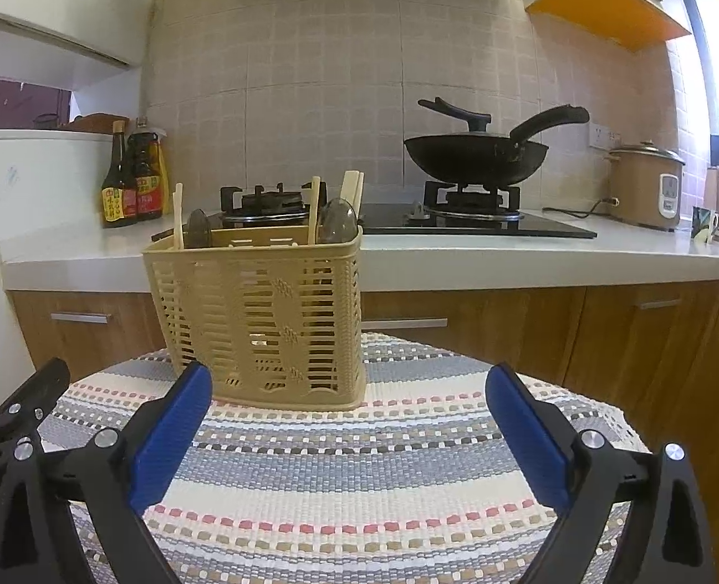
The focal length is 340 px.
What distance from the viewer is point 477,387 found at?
0.30 metres

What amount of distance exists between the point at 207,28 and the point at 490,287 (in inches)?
42.33

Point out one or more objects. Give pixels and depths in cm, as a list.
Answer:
- wok (474, 156): 55.7 cm

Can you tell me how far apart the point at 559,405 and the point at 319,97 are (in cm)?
92.4

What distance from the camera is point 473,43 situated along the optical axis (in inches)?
31.11

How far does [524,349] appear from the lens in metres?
0.46

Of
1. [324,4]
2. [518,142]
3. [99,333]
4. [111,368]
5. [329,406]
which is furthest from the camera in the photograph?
[324,4]

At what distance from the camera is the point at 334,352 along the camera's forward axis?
266mm

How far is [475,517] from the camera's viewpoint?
6.84 inches

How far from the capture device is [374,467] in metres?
0.22

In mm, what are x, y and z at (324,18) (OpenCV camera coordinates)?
(-98, -797, 757)

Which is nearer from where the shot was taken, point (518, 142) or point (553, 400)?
point (553, 400)

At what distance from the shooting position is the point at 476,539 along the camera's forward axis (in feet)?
0.52

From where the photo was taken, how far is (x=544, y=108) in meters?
0.86

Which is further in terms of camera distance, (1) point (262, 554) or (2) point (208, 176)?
(2) point (208, 176)

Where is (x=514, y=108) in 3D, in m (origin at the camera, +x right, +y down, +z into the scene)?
(0.482, -0.558, 0.861)

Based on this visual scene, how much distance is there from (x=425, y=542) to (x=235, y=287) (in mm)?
220

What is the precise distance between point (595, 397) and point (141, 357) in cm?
72.9
